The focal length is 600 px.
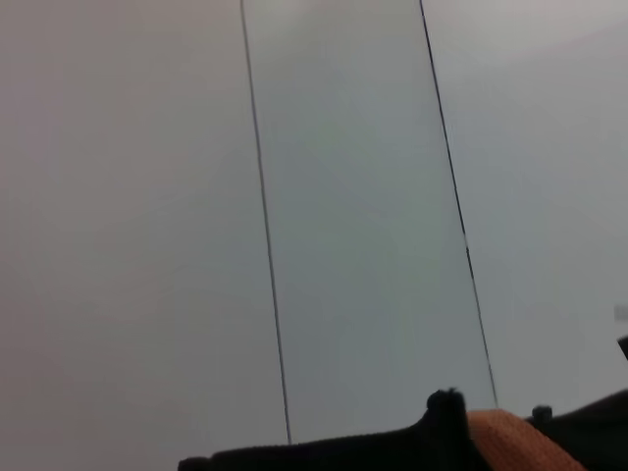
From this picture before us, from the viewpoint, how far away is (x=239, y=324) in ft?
1.887

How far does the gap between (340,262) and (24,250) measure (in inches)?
13.95

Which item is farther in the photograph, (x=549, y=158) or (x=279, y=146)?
(x=549, y=158)

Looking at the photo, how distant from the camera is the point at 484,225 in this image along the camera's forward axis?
89.4 centimetres

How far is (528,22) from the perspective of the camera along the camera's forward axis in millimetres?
894

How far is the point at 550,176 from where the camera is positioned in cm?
85.3

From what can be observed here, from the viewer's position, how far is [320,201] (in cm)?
70.2

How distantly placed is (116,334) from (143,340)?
25mm

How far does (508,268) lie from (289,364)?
41.4 centimetres

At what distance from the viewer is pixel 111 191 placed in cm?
50.9

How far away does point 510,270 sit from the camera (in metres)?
0.867

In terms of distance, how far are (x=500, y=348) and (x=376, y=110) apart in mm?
385

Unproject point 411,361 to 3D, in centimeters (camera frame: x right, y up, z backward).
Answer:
(13.0, -15.4, -74.6)

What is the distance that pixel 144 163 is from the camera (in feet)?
1.766

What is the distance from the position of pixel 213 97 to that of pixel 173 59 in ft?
0.177

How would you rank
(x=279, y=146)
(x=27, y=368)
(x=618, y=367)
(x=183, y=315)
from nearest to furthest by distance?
(x=27, y=368)
(x=183, y=315)
(x=279, y=146)
(x=618, y=367)

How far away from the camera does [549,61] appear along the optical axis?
2.860ft

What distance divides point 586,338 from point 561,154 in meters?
0.255

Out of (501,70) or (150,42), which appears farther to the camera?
(501,70)

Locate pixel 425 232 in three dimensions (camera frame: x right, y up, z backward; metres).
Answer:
(0.169, 0.009, -0.857)

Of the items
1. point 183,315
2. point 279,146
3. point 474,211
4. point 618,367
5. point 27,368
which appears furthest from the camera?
point 474,211

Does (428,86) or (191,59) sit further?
(428,86)

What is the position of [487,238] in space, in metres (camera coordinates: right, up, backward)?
(0.266, -0.001, -0.890)
